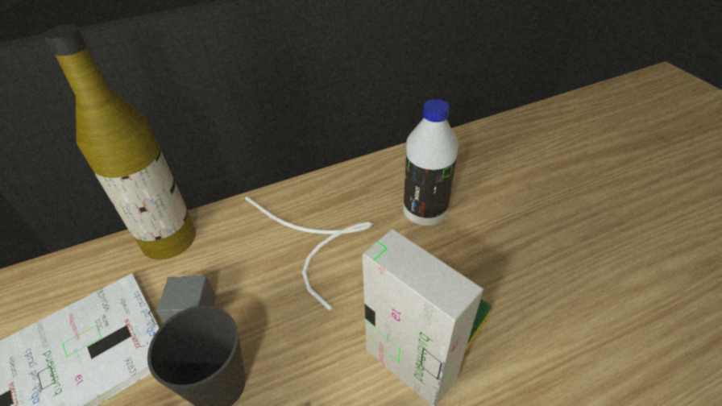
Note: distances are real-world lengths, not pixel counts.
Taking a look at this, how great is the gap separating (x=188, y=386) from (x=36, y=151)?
62.1cm

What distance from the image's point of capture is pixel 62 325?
1.722ft

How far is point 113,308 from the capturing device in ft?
1.769

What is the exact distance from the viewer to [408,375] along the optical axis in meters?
0.461

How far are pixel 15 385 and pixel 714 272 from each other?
0.827 metres

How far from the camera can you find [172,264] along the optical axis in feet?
1.971

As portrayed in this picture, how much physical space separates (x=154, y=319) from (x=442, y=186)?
39.0 centimetres

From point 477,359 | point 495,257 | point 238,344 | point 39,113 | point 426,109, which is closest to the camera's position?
point 238,344

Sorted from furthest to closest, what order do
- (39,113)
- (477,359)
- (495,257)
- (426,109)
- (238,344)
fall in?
(39,113)
(495,257)
(426,109)
(477,359)
(238,344)

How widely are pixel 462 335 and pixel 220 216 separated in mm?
416

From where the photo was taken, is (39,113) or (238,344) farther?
(39,113)

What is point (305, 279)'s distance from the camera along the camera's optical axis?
22.52 inches

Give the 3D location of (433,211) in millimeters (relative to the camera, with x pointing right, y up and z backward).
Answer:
(99, -12, -617)

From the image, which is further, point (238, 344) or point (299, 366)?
point (299, 366)

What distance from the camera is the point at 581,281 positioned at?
56.4 cm

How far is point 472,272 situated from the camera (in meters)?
0.578

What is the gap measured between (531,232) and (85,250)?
621mm

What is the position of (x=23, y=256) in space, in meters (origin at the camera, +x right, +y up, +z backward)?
(-1.182, -0.188, -1.568)

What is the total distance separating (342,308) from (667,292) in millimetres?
399

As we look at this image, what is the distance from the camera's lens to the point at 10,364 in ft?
1.615

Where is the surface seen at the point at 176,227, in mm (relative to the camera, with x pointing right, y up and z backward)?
(-242, -32, -586)

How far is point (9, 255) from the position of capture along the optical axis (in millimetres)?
1572
